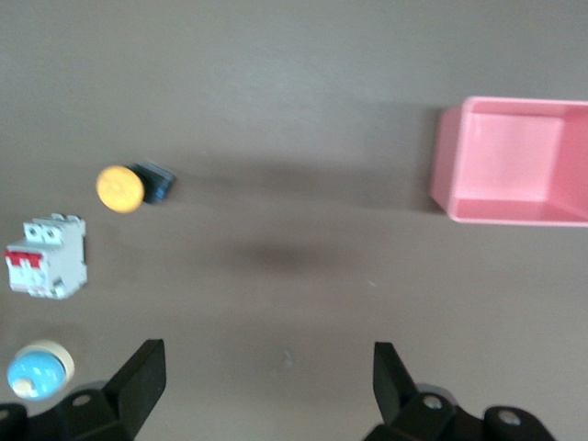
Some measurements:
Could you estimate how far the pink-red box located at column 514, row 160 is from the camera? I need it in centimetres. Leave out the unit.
37.9

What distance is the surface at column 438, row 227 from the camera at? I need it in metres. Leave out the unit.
0.402

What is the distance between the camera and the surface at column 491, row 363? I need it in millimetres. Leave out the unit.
446

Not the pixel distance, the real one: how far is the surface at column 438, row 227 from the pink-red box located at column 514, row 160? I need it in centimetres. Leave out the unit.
10.5

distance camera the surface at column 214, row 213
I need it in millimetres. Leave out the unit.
393

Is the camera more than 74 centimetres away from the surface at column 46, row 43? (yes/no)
no

